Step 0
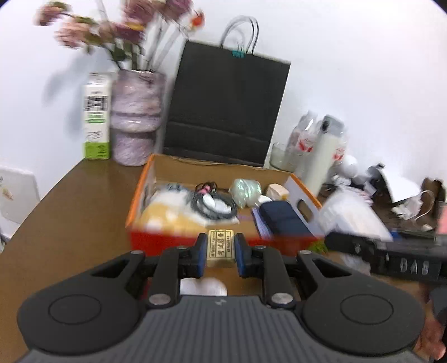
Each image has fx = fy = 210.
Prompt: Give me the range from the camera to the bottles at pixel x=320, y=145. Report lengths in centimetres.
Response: 48.7 cm

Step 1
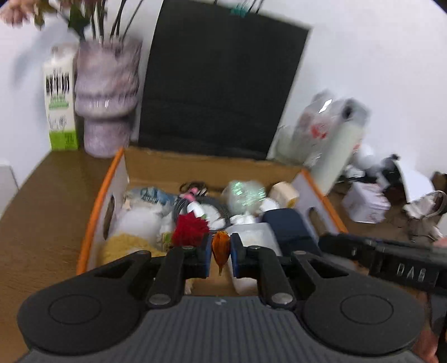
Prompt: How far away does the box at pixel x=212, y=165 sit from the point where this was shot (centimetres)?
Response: 34.2 cm

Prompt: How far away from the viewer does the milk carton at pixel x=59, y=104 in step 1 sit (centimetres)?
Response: 29.9 cm

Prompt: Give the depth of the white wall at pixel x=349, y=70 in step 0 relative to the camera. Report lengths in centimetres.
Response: 50.0 cm

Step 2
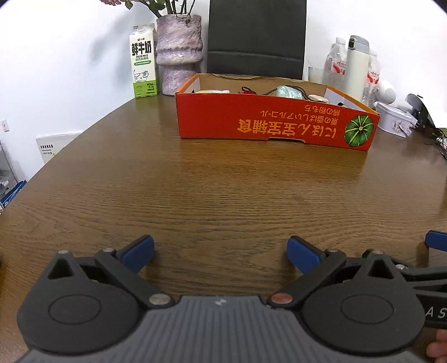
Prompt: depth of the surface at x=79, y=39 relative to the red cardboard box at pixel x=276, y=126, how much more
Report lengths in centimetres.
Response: 22.0 cm

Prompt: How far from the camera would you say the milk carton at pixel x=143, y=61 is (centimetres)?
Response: 48.9 cm

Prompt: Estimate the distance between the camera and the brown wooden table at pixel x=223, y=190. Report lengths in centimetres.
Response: 21.0 cm

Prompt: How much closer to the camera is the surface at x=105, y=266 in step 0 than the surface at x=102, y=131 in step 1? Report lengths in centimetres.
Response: 27.0 cm

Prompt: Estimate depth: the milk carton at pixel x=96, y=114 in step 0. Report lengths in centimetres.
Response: 43.1 cm

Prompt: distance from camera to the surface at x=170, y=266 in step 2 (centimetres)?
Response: 14.2 cm

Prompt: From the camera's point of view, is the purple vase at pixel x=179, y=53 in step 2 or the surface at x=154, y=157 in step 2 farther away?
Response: the purple vase at pixel x=179, y=53 in step 2

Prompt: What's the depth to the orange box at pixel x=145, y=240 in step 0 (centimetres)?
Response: 23.9 cm

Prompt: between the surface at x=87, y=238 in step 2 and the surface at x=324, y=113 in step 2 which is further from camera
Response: the surface at x=324, y=113 in step 2

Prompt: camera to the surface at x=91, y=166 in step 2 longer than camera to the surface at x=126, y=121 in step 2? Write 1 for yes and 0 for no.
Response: 0

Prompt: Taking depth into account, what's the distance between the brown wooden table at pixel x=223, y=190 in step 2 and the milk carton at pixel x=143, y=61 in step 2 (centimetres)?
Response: 50.9 cm

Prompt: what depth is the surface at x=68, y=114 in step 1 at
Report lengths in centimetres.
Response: 32.3 cm

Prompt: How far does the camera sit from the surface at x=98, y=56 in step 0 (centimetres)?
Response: 43.6 cm

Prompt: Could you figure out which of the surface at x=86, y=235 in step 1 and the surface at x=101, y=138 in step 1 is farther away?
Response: the surface at x=101, y=138 in step 1

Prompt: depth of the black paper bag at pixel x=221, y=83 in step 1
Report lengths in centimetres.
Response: 32.2 cm

